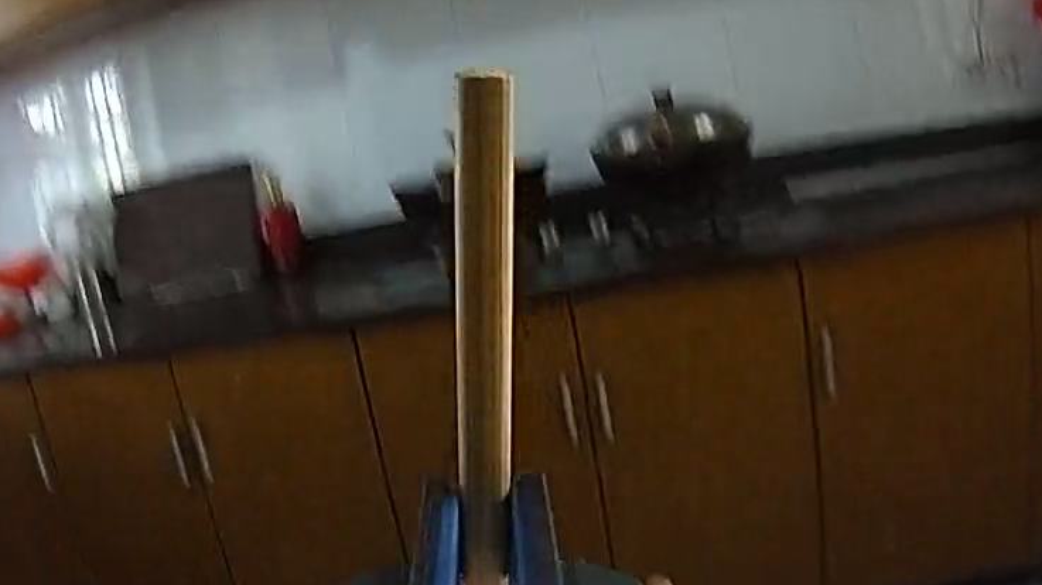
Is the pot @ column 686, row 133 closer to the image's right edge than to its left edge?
yes
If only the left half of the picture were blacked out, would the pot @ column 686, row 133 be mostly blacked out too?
no
